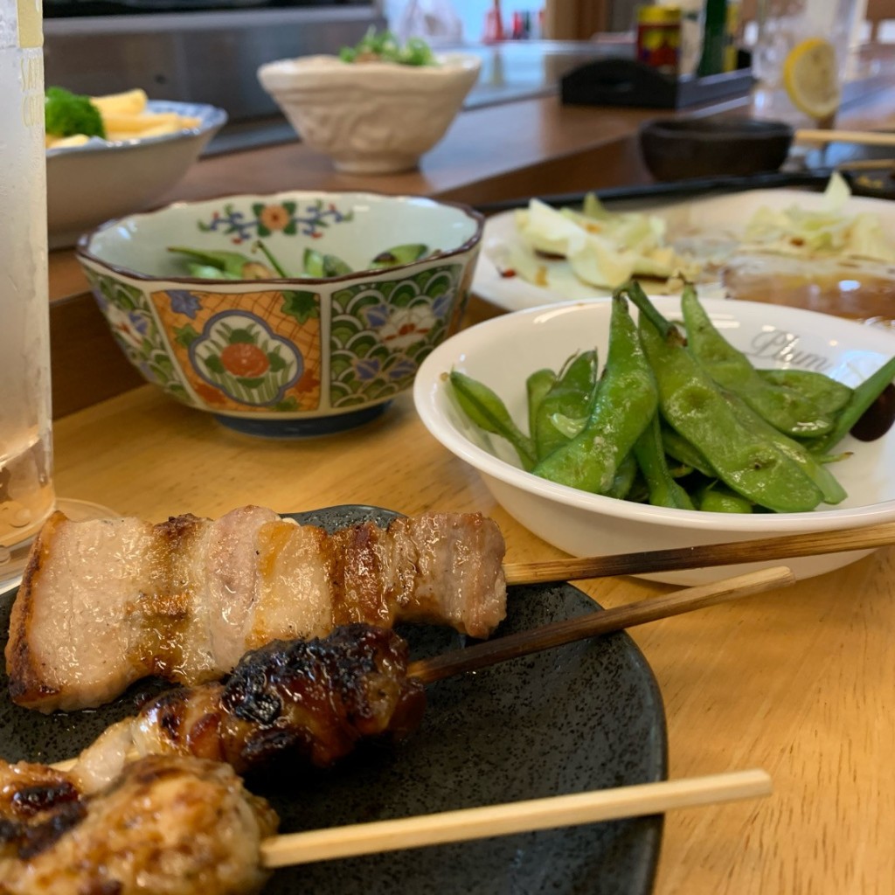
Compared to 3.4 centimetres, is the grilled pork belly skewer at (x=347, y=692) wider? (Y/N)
N.
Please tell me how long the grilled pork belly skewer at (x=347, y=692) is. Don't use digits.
Fourteen centimetres.
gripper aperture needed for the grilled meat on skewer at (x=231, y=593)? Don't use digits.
Three centimetres.
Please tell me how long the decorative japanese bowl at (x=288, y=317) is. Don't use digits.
Ten centimetres.
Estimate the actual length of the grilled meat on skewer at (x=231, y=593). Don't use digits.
Ten centimetres.
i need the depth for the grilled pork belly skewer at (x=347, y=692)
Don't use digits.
Twenty-four centimetres.
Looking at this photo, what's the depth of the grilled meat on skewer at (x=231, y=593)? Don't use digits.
Twenty-seven centimetres.
